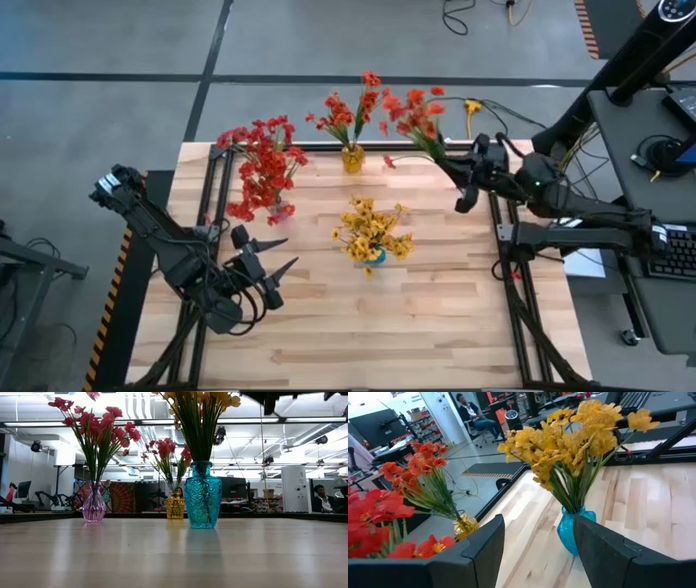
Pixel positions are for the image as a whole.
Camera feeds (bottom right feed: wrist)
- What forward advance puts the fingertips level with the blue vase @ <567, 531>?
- About 208 millimeters.
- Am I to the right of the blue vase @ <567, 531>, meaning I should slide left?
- No.
